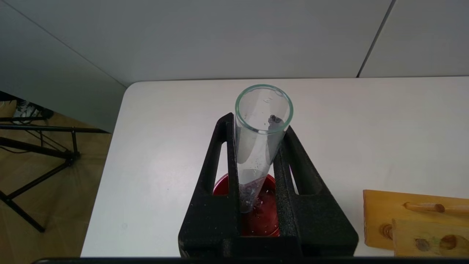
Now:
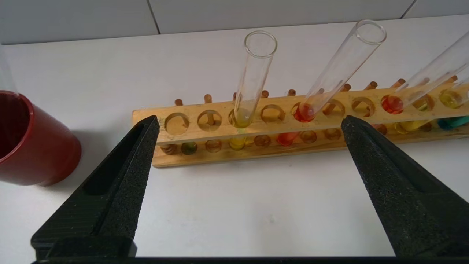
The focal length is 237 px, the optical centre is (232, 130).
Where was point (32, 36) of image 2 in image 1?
[229, 74]
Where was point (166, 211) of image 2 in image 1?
out of view
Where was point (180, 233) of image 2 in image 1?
out of view
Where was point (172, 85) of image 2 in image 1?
[376, 144]
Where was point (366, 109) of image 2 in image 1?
out of view
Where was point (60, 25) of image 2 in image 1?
[259, 68]
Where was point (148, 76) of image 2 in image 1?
[347, 129]
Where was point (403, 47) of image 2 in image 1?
out of view
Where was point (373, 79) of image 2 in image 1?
out of view
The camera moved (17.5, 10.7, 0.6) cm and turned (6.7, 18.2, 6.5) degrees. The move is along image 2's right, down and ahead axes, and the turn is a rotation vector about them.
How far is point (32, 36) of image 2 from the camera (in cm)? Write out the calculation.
In image 1: (229, 74)
Lens distortion: small
Without the rotation = (229, 74) rotated by (-6.7, -18.2, -6.5) degrees = (147, 105)
Disparity in x = 147 - 32 = 115 px
Pixels from centre = 147 - 232 = -85 px
Depth = (focal length * move right - pixels from centre * move ahead) / disparity = (237 * 17.5 - (-85) * 0.6) / 115 = (4147.5 - (-51)) / 115 = 4198.5 / 115 = 36.5 cm
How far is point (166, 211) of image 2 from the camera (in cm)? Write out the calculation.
In image 1: out of view, so can't triangulate
Depth: about 27.3 cm
